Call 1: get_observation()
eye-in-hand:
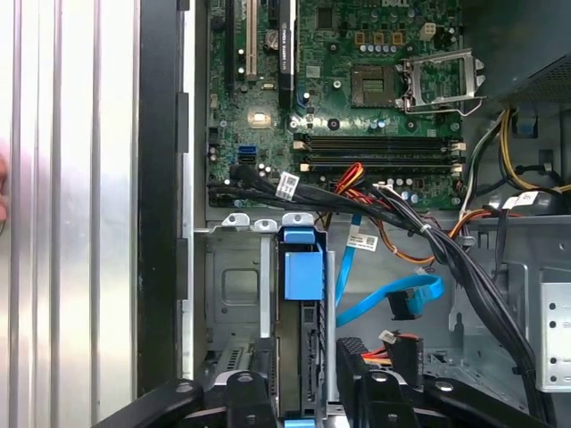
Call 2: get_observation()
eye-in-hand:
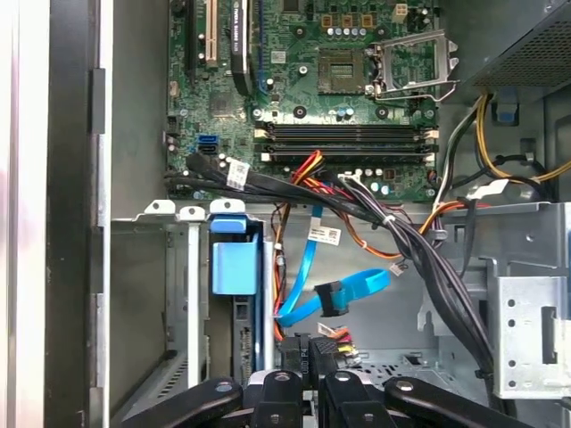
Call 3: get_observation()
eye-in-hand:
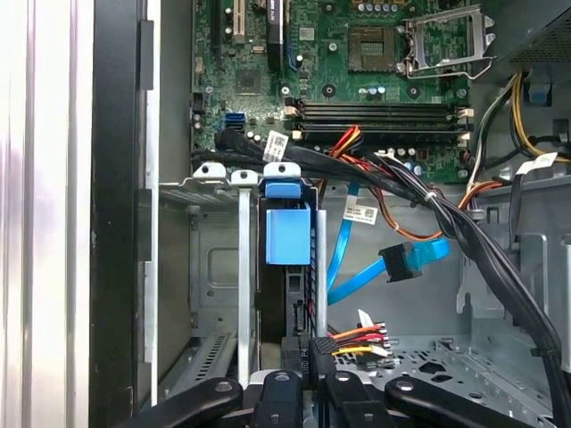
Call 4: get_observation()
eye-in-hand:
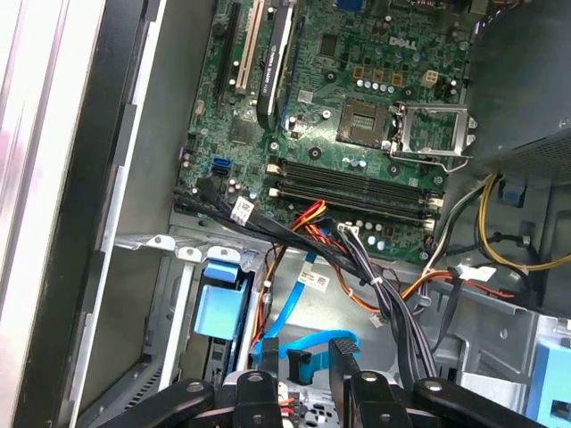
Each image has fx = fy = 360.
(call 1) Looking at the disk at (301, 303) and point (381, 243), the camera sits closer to the disk at (301, 303).
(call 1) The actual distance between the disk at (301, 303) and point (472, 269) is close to 136 millimetres.
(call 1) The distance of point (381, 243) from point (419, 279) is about 127 millimetres.
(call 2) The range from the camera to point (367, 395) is 101 millimetres.
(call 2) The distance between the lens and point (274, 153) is 291 millimetres.
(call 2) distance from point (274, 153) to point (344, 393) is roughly 216 millimetres
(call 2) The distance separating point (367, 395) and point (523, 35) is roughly 235 millimetres.
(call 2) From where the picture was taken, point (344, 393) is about 103 millimetres away.
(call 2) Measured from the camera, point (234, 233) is 183 millimetres away.
